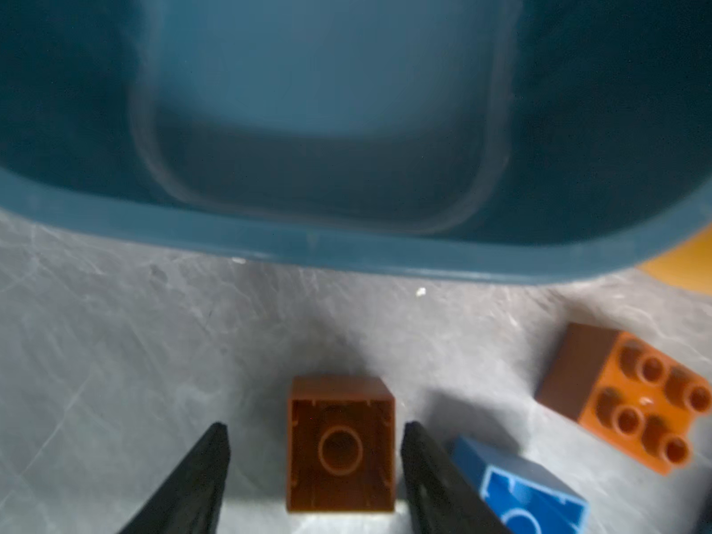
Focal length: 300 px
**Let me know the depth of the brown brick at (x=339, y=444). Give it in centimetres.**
9.5 centimetres.

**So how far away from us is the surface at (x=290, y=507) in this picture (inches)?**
3.3 inches.

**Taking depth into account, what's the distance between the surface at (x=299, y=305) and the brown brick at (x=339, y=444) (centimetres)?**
4.5 centimetres.

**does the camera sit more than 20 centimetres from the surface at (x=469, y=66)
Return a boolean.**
False

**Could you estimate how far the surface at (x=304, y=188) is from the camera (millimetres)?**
110 millimetres.

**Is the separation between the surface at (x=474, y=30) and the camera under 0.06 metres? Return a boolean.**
False

